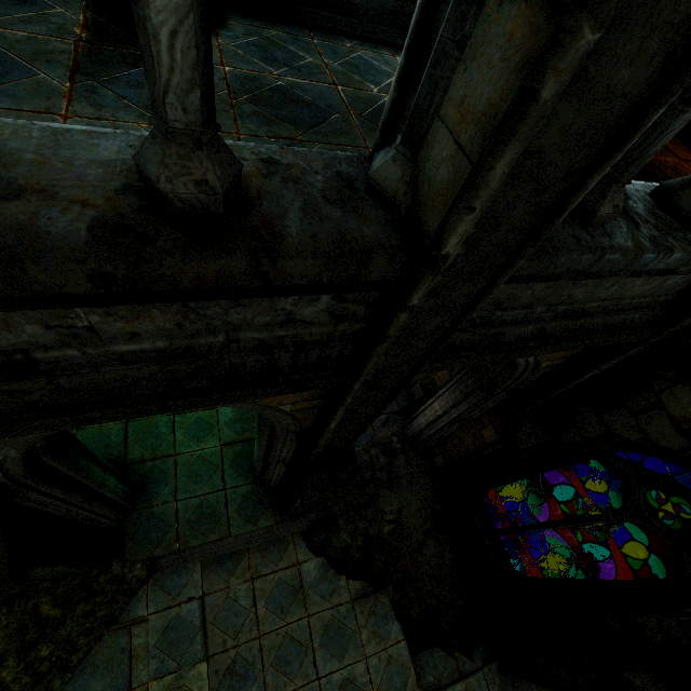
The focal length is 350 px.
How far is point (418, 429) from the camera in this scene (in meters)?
6.92

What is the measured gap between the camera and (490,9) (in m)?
1.04

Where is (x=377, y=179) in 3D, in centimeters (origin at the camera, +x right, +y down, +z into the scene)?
(14, -74, 155)

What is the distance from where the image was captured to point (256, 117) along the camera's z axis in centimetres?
355

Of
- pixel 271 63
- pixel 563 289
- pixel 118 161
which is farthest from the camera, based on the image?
pixel 271 63

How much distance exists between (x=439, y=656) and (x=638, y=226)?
735cm

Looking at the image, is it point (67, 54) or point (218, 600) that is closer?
point (67, 54)

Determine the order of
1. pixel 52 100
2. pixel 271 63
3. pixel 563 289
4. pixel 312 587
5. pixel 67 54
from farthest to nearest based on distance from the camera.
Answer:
1. pixel 312 587
2. pixel 271 63
3. pixel 67 54
4. pixel 52 100
5. pixel 563 289

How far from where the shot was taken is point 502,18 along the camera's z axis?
3.28ft

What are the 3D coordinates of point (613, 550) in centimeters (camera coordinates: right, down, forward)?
(638, 486, 821)

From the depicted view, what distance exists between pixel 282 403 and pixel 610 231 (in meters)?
2.60

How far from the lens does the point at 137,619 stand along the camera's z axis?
529cm

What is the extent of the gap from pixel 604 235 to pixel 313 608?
678 cm

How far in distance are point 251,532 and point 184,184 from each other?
6.36 meters

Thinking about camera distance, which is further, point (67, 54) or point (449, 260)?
point (67, 54)

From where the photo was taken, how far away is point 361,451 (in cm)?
737

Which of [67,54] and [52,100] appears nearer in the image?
[52,100]

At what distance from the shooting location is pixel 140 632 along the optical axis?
5.22 metres

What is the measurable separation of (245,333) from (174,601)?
5.93 meters

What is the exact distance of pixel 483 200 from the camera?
1138mm

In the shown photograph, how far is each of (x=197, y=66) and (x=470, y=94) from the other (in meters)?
0.85

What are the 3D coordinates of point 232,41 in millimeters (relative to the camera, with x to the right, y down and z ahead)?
(-1416, -3814, 4336)

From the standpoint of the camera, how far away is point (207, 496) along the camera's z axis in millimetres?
6234
